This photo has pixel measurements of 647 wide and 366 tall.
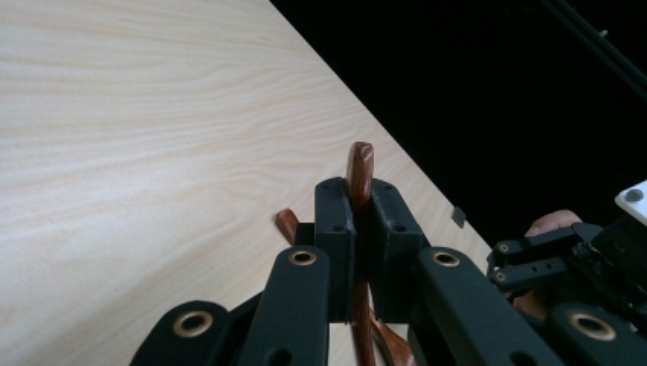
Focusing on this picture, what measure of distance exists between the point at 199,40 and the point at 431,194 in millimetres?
339

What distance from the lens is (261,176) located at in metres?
0.257

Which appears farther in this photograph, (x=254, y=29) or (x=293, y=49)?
(x=293, y=49)

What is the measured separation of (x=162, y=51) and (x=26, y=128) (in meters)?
0.138

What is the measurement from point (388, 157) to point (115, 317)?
0.358 m

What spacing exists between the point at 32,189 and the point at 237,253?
102mm

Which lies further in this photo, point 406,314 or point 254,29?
point 254,29

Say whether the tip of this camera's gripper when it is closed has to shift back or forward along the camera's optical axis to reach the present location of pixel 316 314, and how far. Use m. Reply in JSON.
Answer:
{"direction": "back", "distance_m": 0.059}

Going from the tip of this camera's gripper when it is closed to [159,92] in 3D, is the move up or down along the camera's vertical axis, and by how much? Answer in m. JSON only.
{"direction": "up", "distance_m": 0.074}

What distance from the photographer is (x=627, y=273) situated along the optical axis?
0.197m

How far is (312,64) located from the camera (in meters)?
0.475

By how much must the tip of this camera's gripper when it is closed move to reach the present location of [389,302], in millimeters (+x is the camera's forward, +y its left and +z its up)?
(-35, -6, -21)

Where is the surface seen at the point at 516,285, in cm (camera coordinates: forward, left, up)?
(20.4, -12.0, -6.4)

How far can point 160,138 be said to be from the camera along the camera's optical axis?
0.217 meters

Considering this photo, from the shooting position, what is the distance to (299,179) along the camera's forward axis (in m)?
0.286

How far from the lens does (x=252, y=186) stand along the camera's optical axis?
0.797 ft

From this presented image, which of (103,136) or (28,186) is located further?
(103,136)

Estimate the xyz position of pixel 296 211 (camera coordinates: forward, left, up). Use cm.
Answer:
(25.7, 2.1, -2.2)

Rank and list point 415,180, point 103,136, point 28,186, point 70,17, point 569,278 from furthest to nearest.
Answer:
1. point 415,180
2. point 70,17
3. point 569,278
4. point 103,136
5. point 28,186

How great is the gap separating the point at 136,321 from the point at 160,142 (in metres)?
0.114

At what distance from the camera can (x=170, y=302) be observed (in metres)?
0.158

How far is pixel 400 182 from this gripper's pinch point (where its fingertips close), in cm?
31.5

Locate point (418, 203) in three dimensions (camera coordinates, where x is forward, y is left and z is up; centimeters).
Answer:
(41.0, -11.8, -2.5)

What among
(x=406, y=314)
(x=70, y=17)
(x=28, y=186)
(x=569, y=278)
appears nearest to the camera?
(x=406, y=314)

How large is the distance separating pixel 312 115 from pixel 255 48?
109mm

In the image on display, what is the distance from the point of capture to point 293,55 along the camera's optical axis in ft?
1.494

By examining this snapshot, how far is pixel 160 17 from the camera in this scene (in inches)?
12.01
